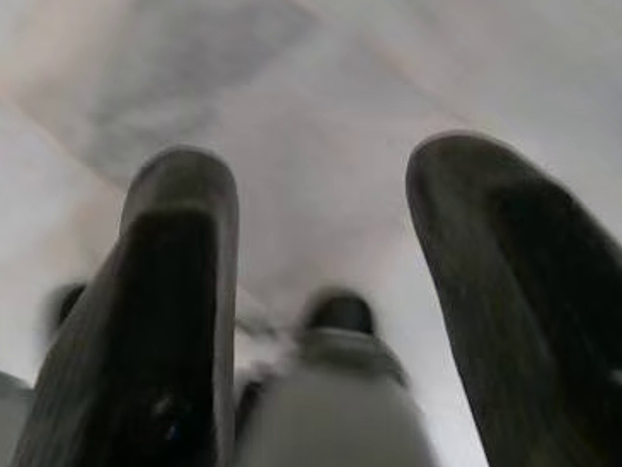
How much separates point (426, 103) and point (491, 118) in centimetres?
5.8

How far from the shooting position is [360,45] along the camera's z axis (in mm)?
624

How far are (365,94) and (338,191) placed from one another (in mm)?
92

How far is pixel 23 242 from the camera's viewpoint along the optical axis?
64.8cm

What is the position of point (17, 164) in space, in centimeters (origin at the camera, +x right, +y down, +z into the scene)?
(-28.6, -6.6, 64.8)

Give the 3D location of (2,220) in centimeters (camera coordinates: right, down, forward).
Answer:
(-30.0, -1.1, 64.9)

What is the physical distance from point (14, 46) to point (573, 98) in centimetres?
53.0

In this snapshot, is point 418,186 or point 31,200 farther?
point 31,200

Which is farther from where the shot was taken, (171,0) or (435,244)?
(171,0)

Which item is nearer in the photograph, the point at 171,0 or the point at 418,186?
the point at 418,186

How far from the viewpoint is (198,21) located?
634mm

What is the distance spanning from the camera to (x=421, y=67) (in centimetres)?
62.1

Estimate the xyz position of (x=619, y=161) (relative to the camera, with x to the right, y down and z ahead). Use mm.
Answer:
(264, -63, 614)

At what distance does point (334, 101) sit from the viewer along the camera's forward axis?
2.052 feet

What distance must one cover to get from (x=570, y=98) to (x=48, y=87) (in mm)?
484

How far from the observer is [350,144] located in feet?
2.051

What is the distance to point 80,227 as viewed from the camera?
64.4 centimetres

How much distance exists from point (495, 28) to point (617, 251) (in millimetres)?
592

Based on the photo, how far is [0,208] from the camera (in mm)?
649

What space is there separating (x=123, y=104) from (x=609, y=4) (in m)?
0.449

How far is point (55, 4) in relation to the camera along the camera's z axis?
648 millimetres
